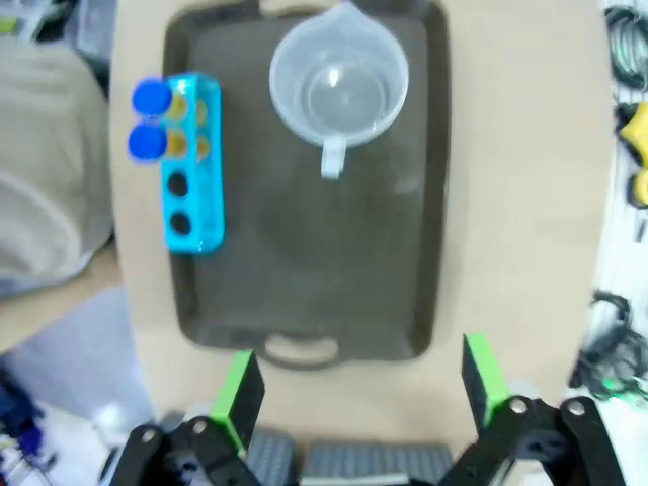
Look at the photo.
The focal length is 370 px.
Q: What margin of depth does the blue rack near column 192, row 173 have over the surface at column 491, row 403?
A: Depth difference is 22.2 centimetres.
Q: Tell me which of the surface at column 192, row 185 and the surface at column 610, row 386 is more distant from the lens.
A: Probably the surface at column 610, row 386.
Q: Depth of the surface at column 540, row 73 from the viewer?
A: 31.3 centimetres.
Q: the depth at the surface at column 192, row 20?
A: 32.2 centimetres.
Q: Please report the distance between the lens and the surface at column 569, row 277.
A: 36.8 centimetres.
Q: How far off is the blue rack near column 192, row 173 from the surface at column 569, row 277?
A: Straight line: 42.6 centimetres.
